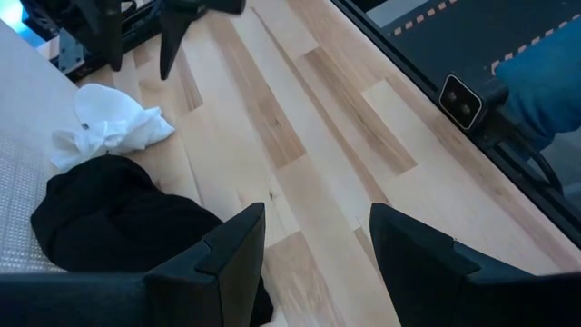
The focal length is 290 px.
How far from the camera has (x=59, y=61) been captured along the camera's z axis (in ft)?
1.72

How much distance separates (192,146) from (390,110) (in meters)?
0.24

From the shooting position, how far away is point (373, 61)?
1.163ft

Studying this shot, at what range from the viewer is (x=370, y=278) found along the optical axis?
0.824ft

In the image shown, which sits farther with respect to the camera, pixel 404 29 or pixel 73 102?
pixel 404 29

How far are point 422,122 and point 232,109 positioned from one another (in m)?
0.23

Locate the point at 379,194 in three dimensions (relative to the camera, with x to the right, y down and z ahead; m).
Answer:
(0.083, 0.026, 0.281)

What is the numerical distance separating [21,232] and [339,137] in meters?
0.32

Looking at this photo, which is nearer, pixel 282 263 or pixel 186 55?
pixel 282 263

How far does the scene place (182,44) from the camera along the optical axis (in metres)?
0.48

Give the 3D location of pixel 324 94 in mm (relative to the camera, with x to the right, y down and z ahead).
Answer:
(38, -88, 354)

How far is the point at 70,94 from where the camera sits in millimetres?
426

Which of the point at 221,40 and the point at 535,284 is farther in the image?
the point at 221,40

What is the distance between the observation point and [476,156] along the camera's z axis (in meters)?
0.27

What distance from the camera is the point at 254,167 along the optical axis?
335 mm

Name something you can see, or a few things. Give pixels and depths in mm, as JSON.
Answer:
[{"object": "black garment", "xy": [110, 222], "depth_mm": 251}]

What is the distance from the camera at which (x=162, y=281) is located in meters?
0.04

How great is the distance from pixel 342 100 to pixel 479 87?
14.0 cm
